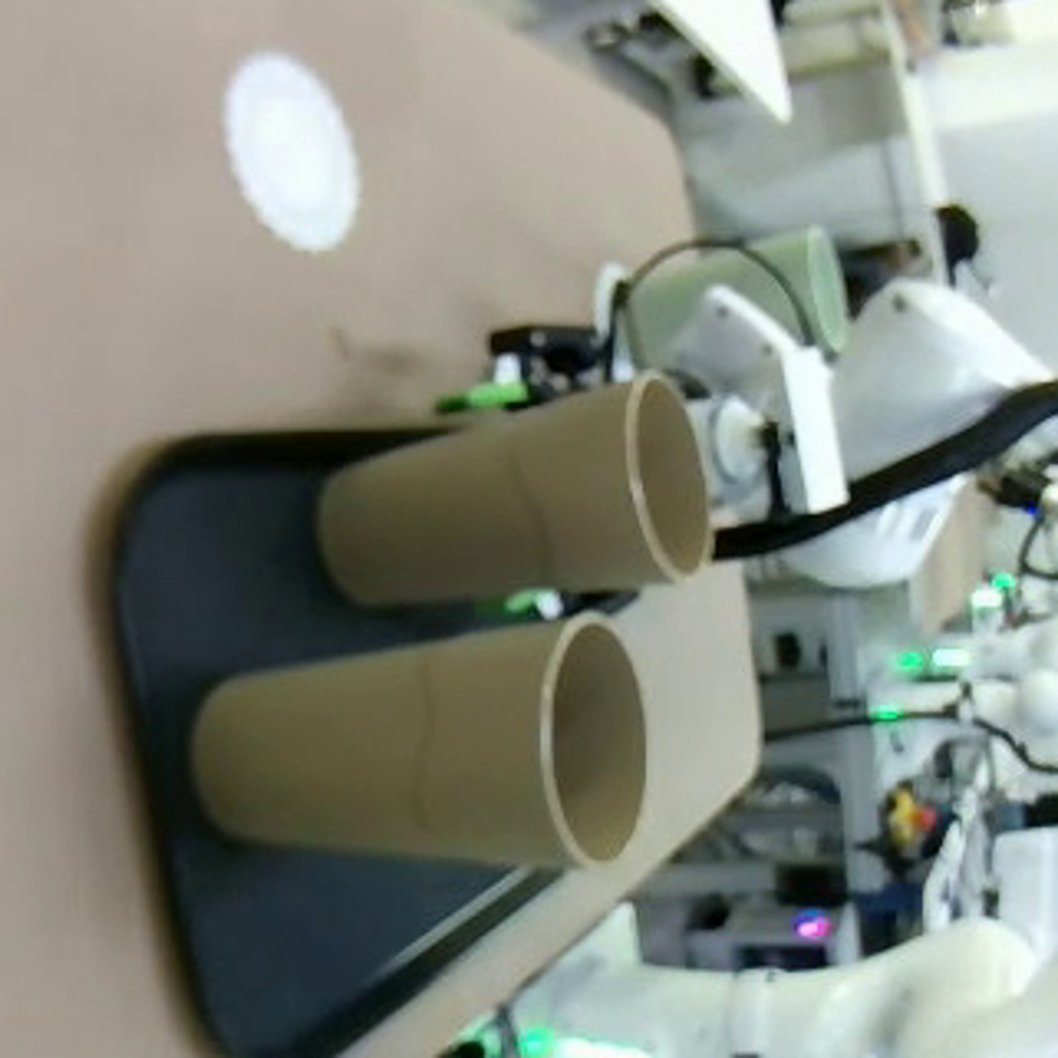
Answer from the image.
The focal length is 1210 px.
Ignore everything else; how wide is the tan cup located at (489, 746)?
2.8 inches
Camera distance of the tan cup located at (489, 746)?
14.6 inches
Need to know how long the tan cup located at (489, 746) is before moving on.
6.6 inches
